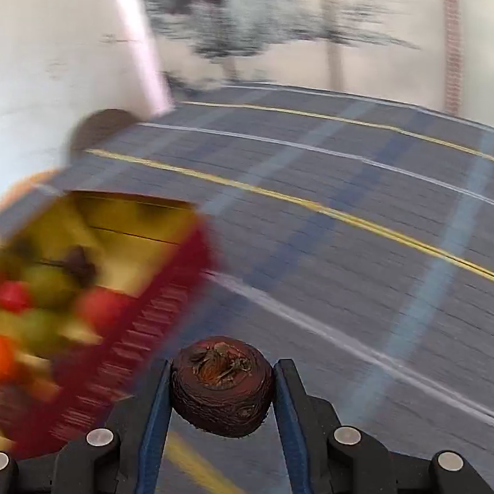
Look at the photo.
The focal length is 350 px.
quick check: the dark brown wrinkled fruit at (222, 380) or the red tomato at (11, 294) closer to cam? The dark brown wrinkled fruit is nearer.
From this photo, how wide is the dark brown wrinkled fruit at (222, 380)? 33 mm, roughly.
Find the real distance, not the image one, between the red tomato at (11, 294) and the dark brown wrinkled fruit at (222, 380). About 235 mm.
